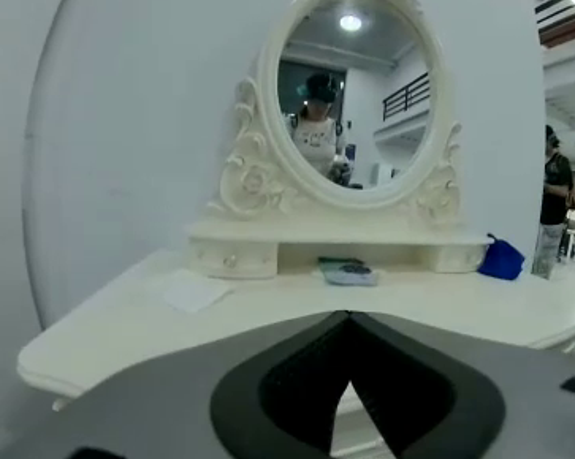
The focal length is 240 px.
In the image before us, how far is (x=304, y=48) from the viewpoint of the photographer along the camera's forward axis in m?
0.52

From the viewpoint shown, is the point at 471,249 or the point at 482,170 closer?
the point at 471,249

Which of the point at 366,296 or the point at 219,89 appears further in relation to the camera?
the point at 219,89

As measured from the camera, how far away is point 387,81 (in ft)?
1.78

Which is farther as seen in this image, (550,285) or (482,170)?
(482,170)

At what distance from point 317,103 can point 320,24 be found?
0.751 feet

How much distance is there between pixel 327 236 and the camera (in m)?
0.48

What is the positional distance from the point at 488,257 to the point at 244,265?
0.61 meters

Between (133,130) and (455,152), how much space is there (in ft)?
2.88

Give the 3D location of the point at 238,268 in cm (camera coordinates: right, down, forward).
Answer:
(-9.4, 7.4, 47.1)

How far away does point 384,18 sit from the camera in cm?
49.0

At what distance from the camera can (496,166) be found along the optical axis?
59.5 cm

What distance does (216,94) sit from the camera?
53.6 cm

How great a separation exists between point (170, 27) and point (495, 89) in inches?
41.07

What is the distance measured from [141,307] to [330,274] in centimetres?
35.2

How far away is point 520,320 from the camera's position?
0.29 metres

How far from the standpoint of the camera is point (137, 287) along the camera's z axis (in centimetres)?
41.4

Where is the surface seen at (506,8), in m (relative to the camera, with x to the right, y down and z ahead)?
(0.865, -0.933, 0.472)

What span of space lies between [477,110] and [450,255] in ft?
1.64

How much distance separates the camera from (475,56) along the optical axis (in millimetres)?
508

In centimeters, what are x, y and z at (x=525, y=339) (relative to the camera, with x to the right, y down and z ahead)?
(34.1, 18.6, 23.9)
